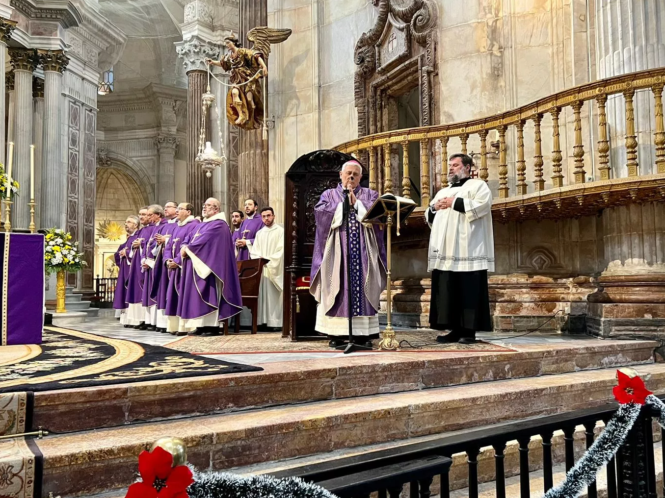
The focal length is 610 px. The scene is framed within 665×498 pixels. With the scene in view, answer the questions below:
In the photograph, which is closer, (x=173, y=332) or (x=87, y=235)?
(x=173, y=332)

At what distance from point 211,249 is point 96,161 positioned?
20445 mm

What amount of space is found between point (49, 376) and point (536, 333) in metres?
5.61

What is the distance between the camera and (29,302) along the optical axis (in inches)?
224

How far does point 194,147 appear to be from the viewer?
15.3 metres

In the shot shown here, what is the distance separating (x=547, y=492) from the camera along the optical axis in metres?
1.93

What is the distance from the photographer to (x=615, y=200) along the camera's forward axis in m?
6.38

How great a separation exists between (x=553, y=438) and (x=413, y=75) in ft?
21.9

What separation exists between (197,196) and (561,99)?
10.2 meters

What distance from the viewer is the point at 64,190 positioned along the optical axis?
16.8 metres

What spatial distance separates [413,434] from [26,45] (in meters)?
15.9

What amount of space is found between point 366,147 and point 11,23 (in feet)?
35.6

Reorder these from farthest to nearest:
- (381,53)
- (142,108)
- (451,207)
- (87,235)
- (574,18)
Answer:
1. (142,108)
2. (87,235)
3. (381,53)
4. (574,18)
5. (451,207)

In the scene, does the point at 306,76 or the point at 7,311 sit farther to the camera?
the point at 306,76

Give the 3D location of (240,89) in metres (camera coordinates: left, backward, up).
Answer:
(1.61, -10.64, 2.79)

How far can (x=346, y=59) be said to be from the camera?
10.8 meters

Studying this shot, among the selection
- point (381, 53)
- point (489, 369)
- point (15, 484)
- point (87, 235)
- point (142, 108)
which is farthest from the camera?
point (142, 108)

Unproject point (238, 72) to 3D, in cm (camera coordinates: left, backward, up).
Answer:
(164, -1064, 309)

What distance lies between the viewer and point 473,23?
8.53 m

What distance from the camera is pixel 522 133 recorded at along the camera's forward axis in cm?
764

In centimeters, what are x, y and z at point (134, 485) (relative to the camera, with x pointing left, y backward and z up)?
(39, -119, -47)

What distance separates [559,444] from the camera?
13.7 feet

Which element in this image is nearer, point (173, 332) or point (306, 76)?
point (173, 332)
